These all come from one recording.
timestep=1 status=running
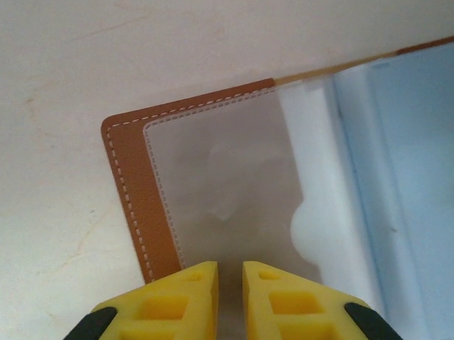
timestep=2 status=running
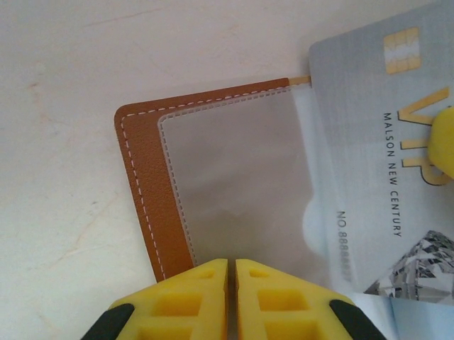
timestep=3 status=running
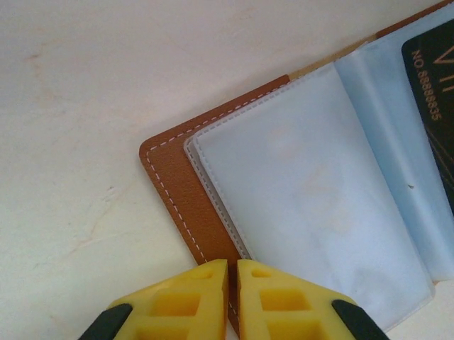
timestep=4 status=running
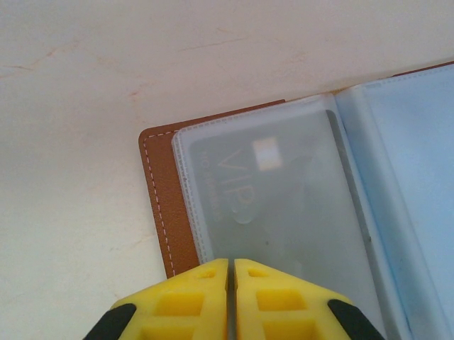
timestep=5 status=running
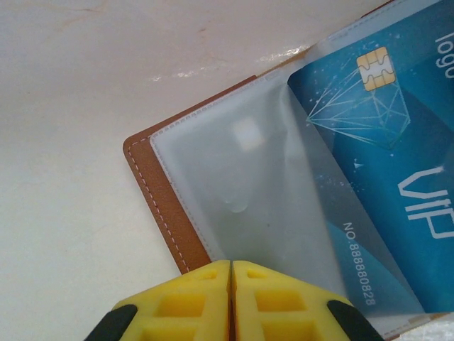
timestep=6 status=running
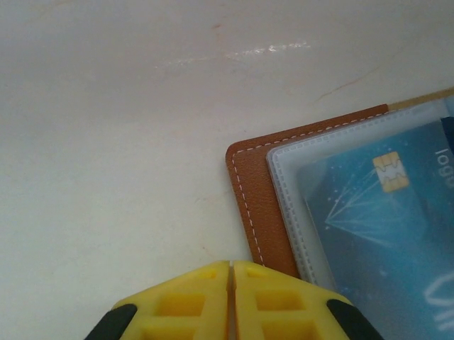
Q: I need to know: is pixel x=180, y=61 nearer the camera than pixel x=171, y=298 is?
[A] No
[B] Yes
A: [A]
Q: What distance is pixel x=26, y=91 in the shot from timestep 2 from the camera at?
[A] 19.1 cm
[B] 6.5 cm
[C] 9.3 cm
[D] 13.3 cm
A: [C]
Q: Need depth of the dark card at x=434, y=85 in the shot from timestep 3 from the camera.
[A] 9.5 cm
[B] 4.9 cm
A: [A]
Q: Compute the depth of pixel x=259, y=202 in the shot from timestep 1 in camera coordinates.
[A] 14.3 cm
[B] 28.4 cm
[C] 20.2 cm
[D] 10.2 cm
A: [D]
